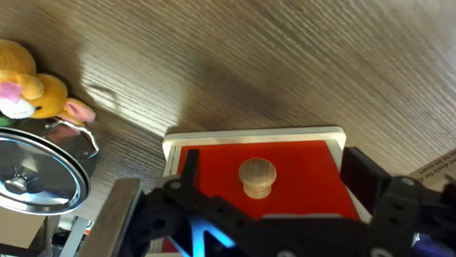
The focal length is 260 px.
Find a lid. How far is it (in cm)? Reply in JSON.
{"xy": [39, 171], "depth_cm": 20.8}
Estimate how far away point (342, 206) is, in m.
0.16
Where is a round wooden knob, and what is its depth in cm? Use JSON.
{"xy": [257, 175], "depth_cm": 16.7}
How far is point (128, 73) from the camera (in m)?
0.19
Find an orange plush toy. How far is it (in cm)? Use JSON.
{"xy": [50, 95], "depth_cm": 17.5}
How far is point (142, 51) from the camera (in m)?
0.18
